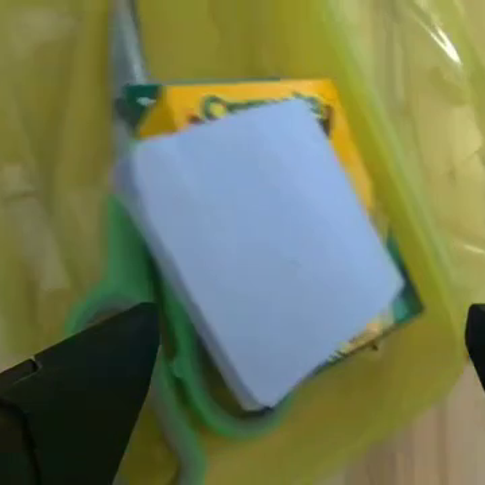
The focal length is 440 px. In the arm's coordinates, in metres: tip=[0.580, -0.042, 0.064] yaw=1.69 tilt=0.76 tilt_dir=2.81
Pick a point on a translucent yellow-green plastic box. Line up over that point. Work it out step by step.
Translucent yellow-green plastic box: pixel (449, 93)
Going straight down, the gripper lands at: (292, 327)
Offset right in the image ~ 0.119 m
Offset up in the image ~ 0.142 m
Image right, in the arm's axes = (cos(yaw), sin(yaw)) = (cos(1.69), sin(1.69)) = (-0.119, 0.993)
Image up, in the arm's axes = (-sin(yaw), cos(yaw)) = (-0.993, -0.119)
Move = offset right * image right + offset up * image up = 0.119 * (-0.119, 0.993) + 0.142 * (-0.993, -0.119) = (-0.155, 0.101) m
Target = tip + move = (0.580, -0.042) + (-0.155, 0.101) = (0.425, 0.059) m
Length of the move = sqrt((-0.155)**2 + 0.101**2) = 0.185 m
Lined up already (within 0.02 m)? 0.185 >= 0.02, so no
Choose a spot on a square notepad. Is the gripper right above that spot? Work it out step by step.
Square notepad: pixel (233, 187)
Going straight down, the gripper lands at: (292, 327)
Offset right in the image ~ -0.018 m
Offset up in the image ~ 0.039 m
Image right, in the arm's axes = (cos(yaw), sin(yaw)) = (cos(1.69), sin(1.69)) = (-0.119, 0.993)
Image up, in the arm's axes = (-sin(yaw), cos(yaw)) = (-0.993, -0.119)
Move = offset right * image right + offset up * image up = -0.018 * (-0.119, 0.993) + 0.039 * (-0.993, -0.119) = (-0.037, -0.023) m
Target = tip + move = (0.580, -0.042) + (-0.037, -0.023) = (0.543, -0.065) m
Length of the move = sqrt((-0.037)**2 + (-0.023)**2) = 0.044 m
Lined up (within 0.02 m)? 0.044 >= 0.02, so no
